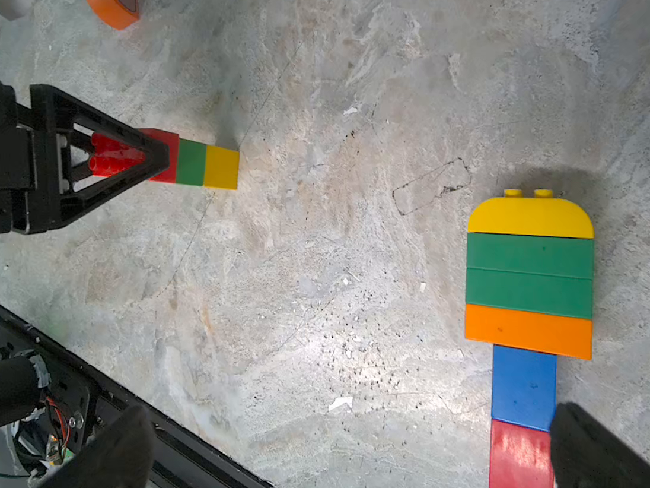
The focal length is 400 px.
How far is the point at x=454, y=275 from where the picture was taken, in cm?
26.8
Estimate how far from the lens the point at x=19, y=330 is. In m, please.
0.507
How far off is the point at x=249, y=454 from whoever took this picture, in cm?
35.3
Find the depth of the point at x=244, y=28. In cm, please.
34.4
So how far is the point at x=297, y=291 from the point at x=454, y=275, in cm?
12.4
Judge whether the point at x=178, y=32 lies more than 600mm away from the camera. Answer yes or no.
No
